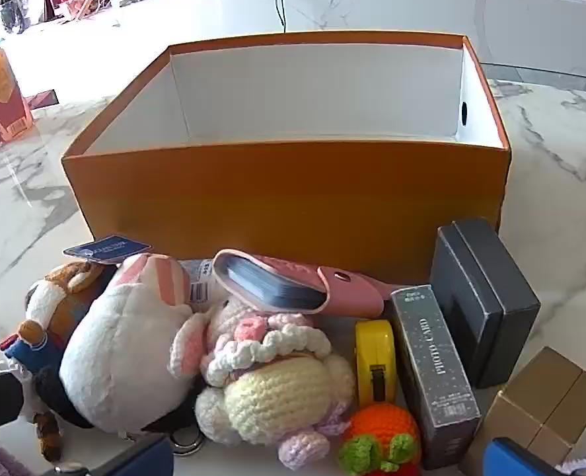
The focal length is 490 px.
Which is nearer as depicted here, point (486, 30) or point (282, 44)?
point (282, 44)

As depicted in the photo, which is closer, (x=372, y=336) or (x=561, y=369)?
(x=561, y=369)

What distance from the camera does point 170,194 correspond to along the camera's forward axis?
32.8cm

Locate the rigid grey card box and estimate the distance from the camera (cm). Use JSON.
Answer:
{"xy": [435, 373], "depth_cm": 22.7}

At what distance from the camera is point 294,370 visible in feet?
0.735

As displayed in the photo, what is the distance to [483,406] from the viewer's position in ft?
0.868

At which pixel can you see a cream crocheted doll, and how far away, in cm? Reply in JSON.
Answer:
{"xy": [272, 386], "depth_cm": 21.9}

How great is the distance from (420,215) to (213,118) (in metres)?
0.299

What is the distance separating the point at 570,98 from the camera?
571 mm

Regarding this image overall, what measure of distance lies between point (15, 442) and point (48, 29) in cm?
201.3

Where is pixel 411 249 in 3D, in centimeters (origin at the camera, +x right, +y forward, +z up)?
(7.9, 32.3, -0.7)

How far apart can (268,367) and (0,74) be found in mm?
644

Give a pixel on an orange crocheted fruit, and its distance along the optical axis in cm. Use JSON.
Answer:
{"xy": [383, 429], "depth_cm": 22.4}

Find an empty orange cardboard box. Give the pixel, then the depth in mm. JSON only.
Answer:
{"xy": [287, 187], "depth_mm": 307}

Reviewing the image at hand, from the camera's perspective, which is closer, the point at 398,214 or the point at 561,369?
the point at 561,369

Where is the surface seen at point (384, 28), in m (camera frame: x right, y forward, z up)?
(0.309, 1.661, 0.765)

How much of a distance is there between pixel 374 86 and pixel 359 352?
308 millimetres

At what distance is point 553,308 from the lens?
31.8cm

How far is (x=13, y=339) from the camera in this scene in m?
0.295

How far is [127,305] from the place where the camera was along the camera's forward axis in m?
0.268

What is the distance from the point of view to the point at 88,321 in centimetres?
26.8
